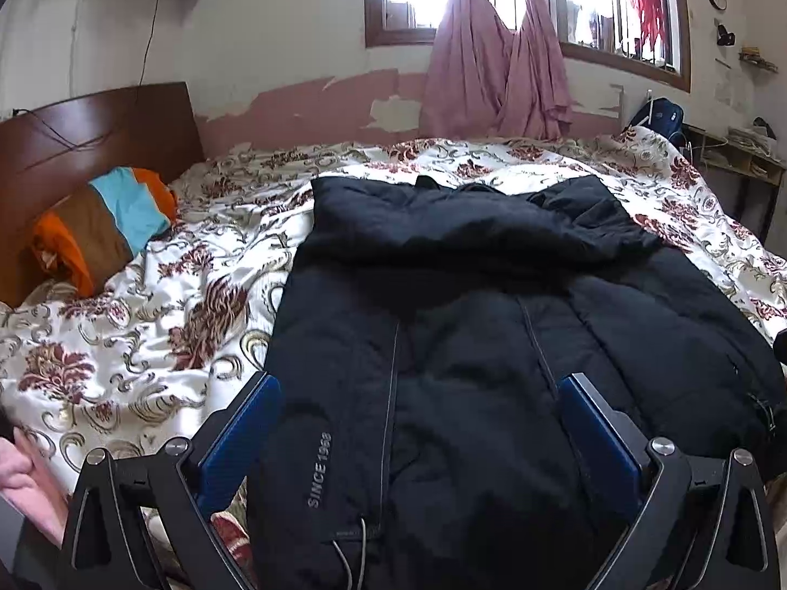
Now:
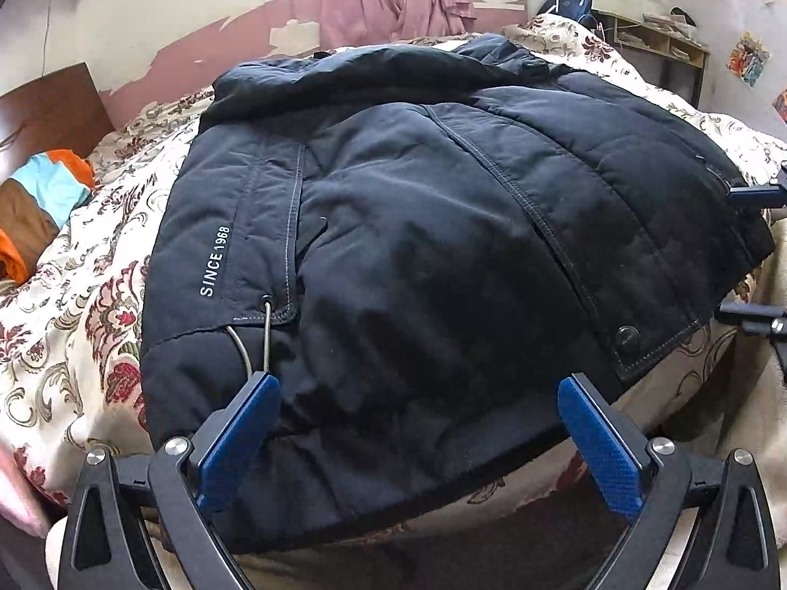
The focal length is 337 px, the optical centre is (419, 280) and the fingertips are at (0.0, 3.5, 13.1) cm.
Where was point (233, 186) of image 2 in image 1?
[335, 375]
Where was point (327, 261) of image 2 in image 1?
[417, 505]
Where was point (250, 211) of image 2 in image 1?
[350, 415]
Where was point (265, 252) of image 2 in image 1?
[363, 468]
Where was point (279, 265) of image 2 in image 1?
[375, 486]
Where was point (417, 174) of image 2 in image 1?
[503, 424]
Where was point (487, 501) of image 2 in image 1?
out of view
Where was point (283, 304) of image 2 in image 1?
[376, 521]
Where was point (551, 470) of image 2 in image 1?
out of view
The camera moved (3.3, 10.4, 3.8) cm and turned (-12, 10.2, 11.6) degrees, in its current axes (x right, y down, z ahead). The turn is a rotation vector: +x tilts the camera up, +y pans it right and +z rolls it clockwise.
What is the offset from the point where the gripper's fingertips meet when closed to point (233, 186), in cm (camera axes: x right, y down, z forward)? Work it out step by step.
Match in image 1: (335, 375)
Lens distortion: too large to triangulate
Depth ≈ 20.3 cm
Right of the camera ≈ -13.0 cm
Down from the camera ≈ -6.6 cm
Offset = (right, down, depth) - fingertips = (-13.0, -6.6, 20.3) - (0.0, 3.5, 13.1) = (-13.0, -10.1, 7.2) cm
Between the fingers? no
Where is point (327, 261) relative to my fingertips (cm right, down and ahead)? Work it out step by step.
Match in image 1: (417, 505)
Lens distortion: too large to triangulate
Depth ≈ 15.3 cm
Right of the camera = (x - centre x) * depth / focal length = (327 - 419) * 15.3 / 337 = -4.2 cm
Down from the camera = (y - centre y) * depth / focal length = (261 - 280) * 15.3 / 337 = -0.9 cm
Offset = (right, down, depth) - fingertips = (-4.2, -0.9, 15.3) - (0.0, 3.5, 13.1) = (-4.2, -4.4, 2.2) cm
Between the fingers? no
